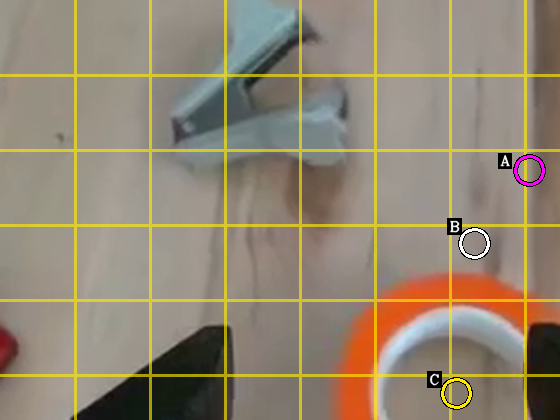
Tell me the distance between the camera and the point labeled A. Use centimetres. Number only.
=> 22.4
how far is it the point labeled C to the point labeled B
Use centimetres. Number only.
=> 4.5
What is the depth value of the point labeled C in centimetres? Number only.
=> 20.2
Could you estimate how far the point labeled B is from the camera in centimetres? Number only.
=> 21.8
